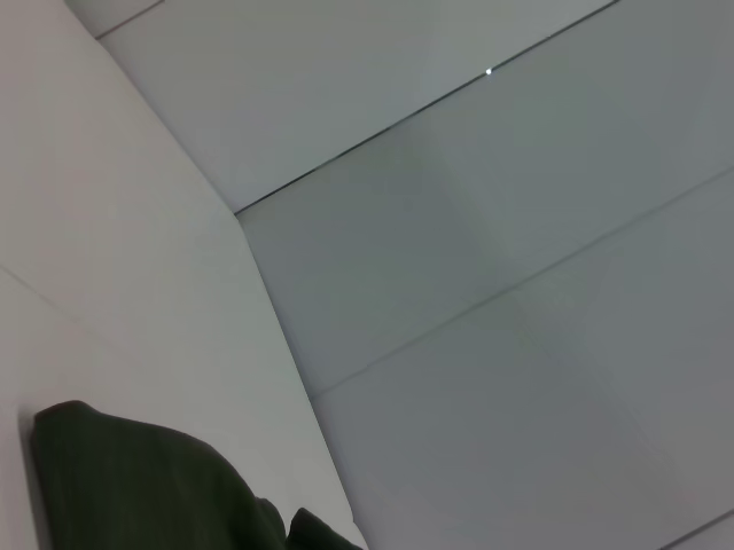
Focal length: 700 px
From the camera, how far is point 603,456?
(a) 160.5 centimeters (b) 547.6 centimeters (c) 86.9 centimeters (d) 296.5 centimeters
(c) 86.9 centimeters
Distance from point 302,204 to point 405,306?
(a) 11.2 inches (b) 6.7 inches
(a) 11.2 inches
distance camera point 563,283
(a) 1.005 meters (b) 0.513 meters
(a) 1.005 meters
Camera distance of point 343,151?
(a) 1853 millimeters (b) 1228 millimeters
(b) 1228 millimeters
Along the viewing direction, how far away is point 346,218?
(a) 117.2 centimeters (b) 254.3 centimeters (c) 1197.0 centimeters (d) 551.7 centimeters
(a) 117.2 centimeters
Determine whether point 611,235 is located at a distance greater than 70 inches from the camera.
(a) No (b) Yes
(a) No
